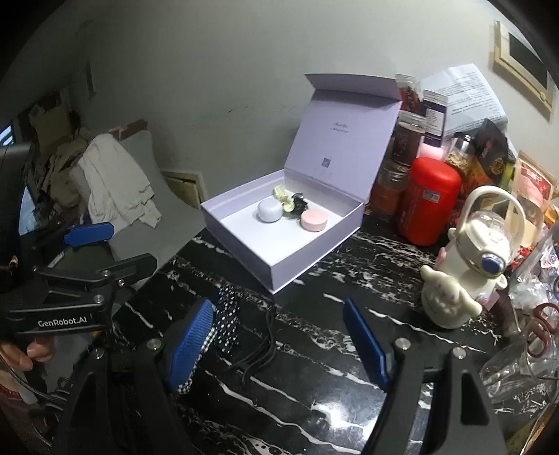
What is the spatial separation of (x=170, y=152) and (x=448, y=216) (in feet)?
3.830

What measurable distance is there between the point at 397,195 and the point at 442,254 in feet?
0.686

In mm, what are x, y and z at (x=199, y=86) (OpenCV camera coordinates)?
(-302, -602, 633)

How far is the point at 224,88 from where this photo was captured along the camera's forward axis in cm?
60.0

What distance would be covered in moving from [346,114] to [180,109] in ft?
2.457

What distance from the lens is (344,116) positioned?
0.385m

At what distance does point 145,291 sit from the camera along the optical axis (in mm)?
322

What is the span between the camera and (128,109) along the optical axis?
2.968 feet

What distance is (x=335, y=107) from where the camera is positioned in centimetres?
39.9

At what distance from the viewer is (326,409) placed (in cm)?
18.1

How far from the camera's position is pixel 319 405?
0.613ft

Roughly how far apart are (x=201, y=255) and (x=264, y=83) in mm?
546

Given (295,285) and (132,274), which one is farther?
(295,285)

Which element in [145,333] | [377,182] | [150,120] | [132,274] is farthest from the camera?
[150,120]

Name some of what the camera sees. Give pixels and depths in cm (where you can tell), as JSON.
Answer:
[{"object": "cream character bottle", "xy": [464, 265]}, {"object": "open lilac box", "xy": [237, 250], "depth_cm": 34.8}, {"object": "red canister", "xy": [429, 203], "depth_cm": 29.8}, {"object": "glass", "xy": [514, 367]}, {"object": "polka-dot scrunchie", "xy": [227, 321], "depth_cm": 25.3}]

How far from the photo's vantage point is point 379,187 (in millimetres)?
401

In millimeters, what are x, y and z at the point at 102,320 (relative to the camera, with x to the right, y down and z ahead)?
(-95, 42, 82)

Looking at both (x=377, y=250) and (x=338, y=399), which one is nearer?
(x=338, y=399)
